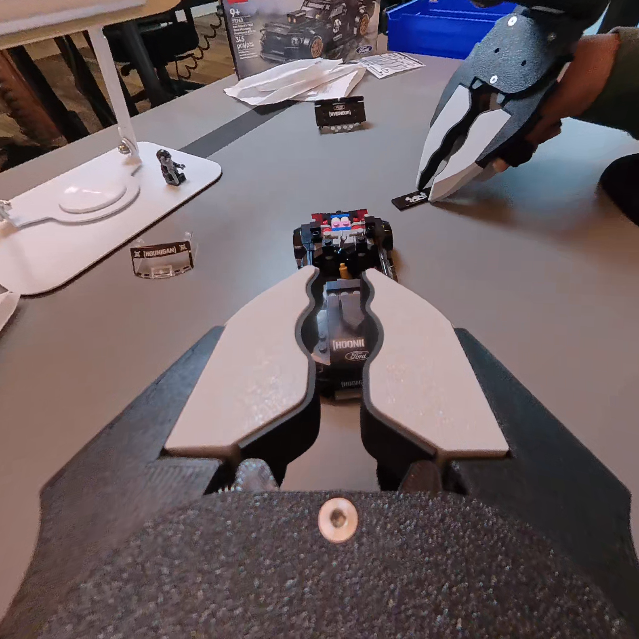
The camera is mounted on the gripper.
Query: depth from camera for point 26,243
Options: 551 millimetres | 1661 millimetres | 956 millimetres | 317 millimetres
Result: 317 millimetres
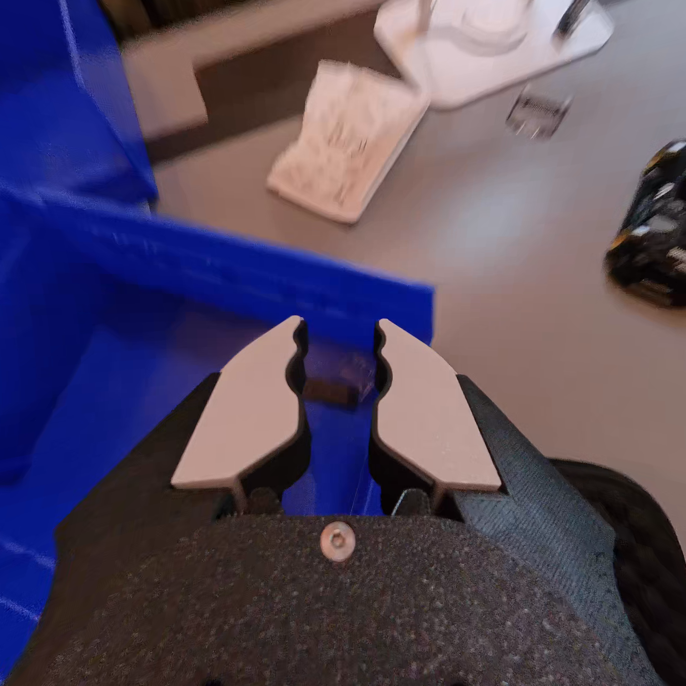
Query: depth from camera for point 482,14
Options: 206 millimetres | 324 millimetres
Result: 324 millimetres
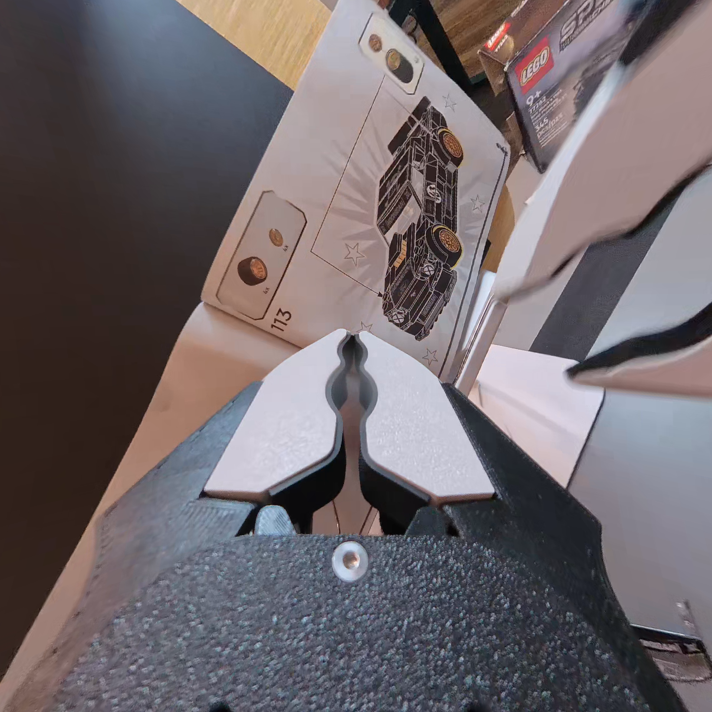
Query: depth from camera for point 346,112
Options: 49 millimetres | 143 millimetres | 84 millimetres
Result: 143 millimetres
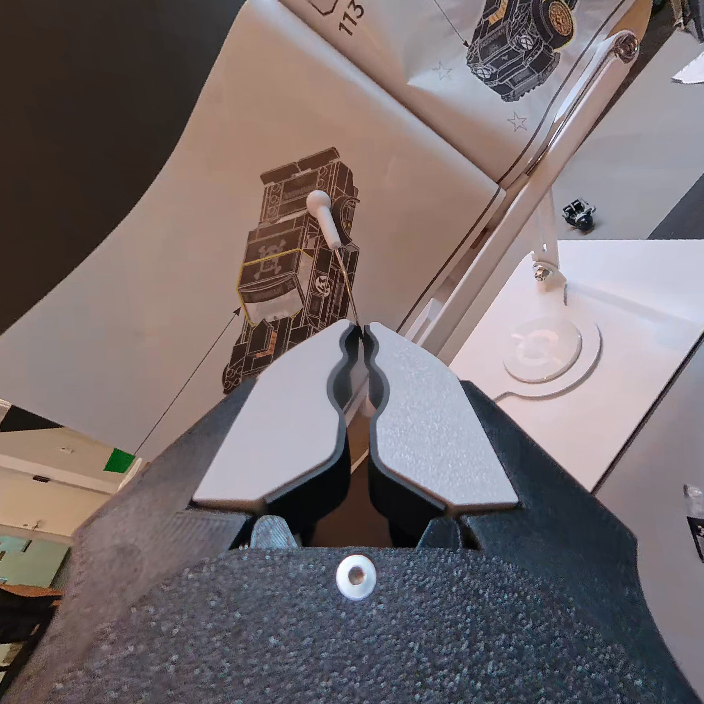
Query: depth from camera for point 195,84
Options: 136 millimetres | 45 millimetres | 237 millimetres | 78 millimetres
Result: 136 millimetres
